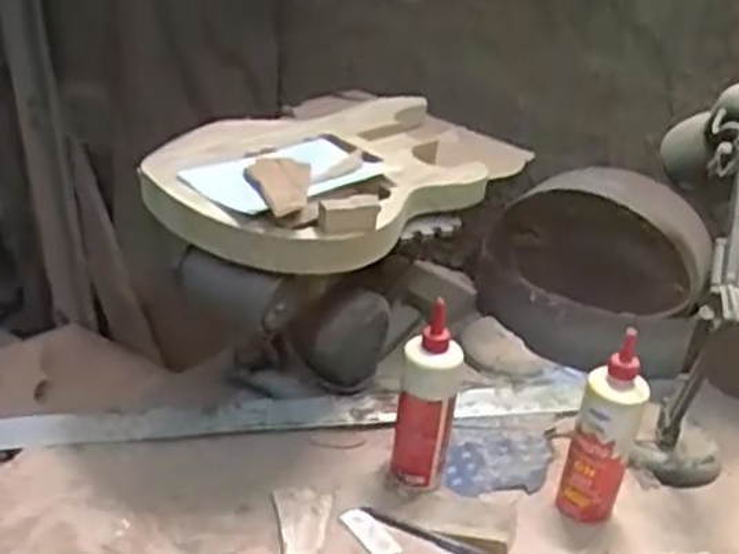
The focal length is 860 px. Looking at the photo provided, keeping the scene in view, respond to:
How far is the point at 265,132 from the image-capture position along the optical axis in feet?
3.412

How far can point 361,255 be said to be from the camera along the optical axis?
0.903 metres

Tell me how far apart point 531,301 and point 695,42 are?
41.1 cm

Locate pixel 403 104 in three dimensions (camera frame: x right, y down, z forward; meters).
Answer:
(0.049, -0.252, 1.256)

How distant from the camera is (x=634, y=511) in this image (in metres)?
1.025

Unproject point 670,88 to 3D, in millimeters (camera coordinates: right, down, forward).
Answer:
(417, -261, 1196)

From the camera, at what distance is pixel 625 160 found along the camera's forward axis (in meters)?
1.296

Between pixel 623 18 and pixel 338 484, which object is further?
pixel 623 18

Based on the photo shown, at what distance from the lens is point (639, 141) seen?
4.155ft

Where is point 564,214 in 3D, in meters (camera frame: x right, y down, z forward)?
(0.307, -0.099, 1.356)

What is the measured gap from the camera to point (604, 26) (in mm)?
1190

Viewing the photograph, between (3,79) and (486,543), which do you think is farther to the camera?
(3,79)

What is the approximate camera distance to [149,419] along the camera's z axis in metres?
1.011

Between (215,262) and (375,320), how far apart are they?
30.6 centimetres

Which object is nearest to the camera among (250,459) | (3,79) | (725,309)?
(725,309)

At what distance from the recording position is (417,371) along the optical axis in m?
0.931

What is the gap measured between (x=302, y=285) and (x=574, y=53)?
547mm

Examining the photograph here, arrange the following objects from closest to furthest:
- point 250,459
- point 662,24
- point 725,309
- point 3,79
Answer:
1. point 725,309
2. point 250,459
3. point 662,24
4. point 3,79

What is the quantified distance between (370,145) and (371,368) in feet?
1.006

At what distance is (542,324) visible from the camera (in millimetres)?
1244

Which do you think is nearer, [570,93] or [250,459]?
[250,459]

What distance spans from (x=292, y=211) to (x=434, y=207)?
22.4cm

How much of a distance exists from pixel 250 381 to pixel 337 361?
12.5 centimetres
